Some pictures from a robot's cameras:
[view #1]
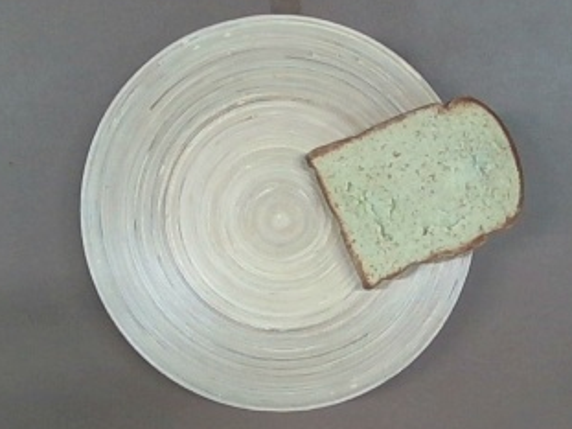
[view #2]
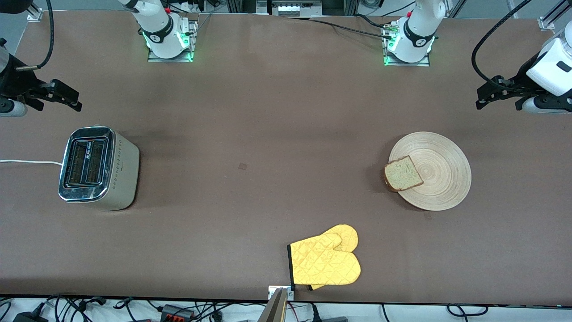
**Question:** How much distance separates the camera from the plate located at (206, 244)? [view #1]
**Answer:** 56.8 centimeters.

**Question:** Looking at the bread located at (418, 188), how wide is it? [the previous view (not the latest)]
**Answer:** 14.1 centimeters.

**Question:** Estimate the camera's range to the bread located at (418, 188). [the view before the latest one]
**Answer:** 52.5 centimeters.

